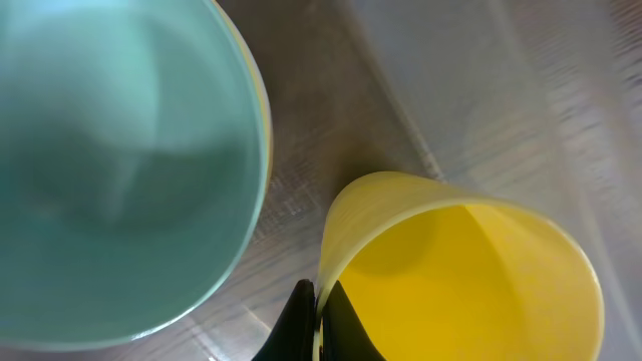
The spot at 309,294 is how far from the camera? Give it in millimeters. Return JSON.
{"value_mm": 82}
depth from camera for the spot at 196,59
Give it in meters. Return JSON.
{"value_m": 0.119}
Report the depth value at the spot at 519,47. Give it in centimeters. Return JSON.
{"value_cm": 15.2}
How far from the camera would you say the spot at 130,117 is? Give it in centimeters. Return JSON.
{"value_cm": 12.8}
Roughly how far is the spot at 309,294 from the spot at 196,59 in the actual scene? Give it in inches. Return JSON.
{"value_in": 3.7}
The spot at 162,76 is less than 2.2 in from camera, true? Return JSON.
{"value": false}
